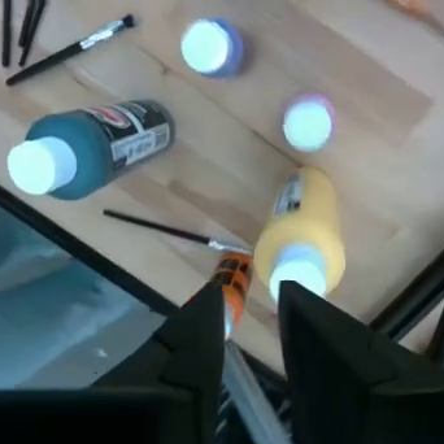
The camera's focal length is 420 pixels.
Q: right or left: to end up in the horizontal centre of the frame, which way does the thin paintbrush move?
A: right
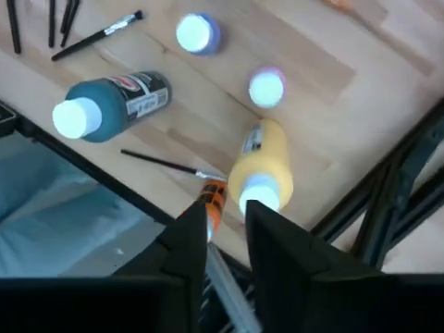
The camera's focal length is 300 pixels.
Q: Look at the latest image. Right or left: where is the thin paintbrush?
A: left
